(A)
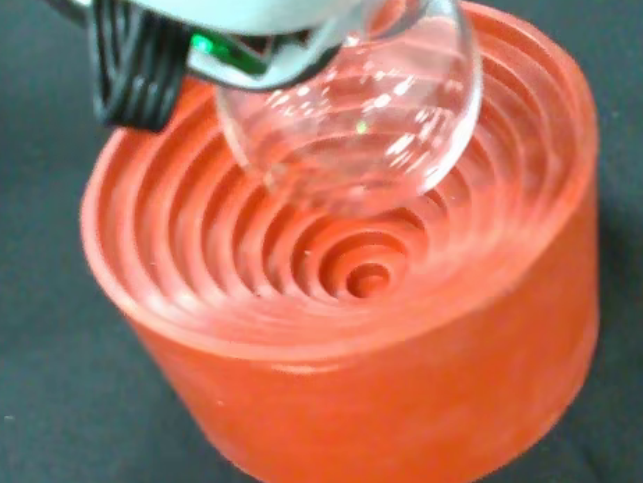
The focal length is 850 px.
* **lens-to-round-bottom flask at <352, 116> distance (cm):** 14.6
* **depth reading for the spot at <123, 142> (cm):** 17.3
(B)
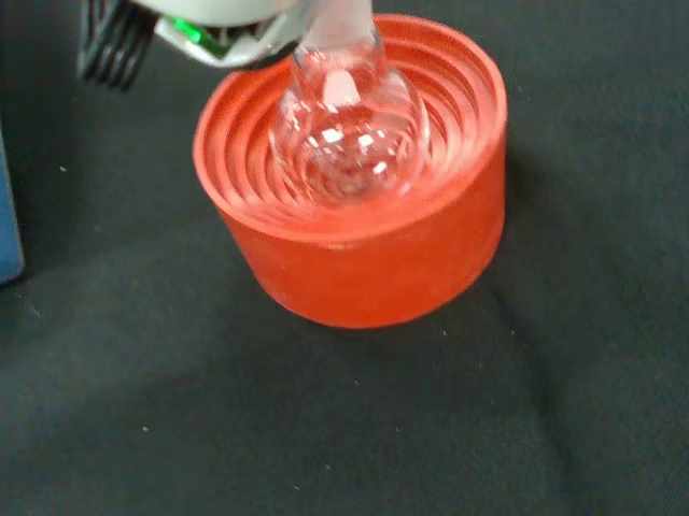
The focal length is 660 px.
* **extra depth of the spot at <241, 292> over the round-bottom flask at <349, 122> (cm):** 3.8
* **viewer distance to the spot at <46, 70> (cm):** 33.0
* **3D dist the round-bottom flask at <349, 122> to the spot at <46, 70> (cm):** 21.2
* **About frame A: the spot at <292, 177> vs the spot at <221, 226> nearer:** spot at <292, 177>
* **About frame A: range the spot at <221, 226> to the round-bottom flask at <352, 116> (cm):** 4.3
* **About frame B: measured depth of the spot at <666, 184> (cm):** 22.0
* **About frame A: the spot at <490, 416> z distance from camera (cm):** 14.6
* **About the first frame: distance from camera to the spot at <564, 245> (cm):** 13.4
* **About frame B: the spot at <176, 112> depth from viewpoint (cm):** 29.2
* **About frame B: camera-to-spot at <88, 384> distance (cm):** 21.8
